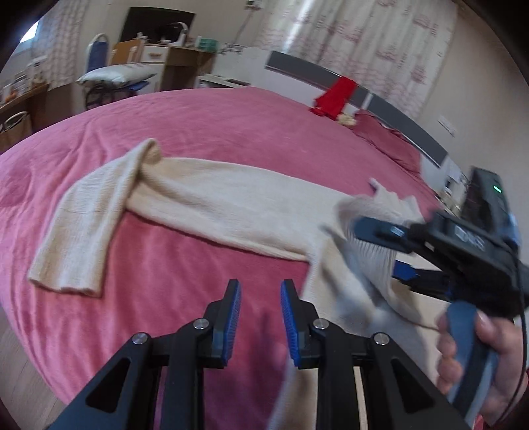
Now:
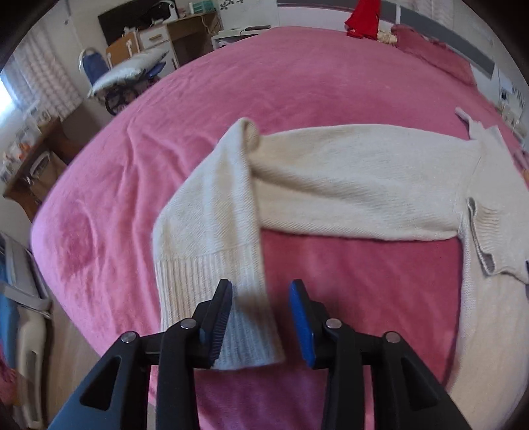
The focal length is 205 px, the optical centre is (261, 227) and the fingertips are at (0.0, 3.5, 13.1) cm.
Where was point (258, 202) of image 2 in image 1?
[133, 192]
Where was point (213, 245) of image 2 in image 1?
[93, 207]
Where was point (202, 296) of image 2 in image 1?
[73, 236]
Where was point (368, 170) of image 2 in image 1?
[226, 194]
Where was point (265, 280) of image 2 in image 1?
[108, 236]
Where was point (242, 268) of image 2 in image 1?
[101, 224]
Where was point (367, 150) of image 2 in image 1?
[234, 182]
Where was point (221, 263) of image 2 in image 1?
[92, 219]
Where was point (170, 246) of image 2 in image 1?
[69, 202]
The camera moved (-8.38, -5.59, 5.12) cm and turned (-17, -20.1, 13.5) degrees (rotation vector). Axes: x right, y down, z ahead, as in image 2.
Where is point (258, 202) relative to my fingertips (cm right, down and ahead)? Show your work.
Match in image 1: (133, 192)
Lens distortion: too large to triangulate
Depth ≈ 18.1 cm
Right of the camera = (x - centre x) * depth / focal length = (258 - 261) * 18.1 / 205 = -0.3 cm
Down from the camera = (y - centre y) * depth / focal length = (202 - 227) * 18.1 / 205 = -2.2 cm
Offset = (right, down, depth) - fingertips = (-0.3, -2.2, 18.1) - (0.0, 3.5, 13.1) = (-0.3, -5.7, 5.0) cm
Between the fingers? no
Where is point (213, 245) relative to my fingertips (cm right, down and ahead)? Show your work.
Match in image 1: (93, 207)
Lens distortion: too large to triangulate
Depth ≈ 15.8 cm
Right of the camera = (x - centre x) * depth / focal length = (213 - 261) * 15.8 / 205 = -3.7 cm
Down from the camera = (y - centre y) * depth / focal length = (245 - 227) * 15.8 / 205 = 1.4 cm
Offset = (right, down, depth) - fingertips = (-3.7, 1.4, 15.8) - (0.0, 3.5, 13.1) = (-3.7, -2.1, 2.7) cm
Between the fingers? no
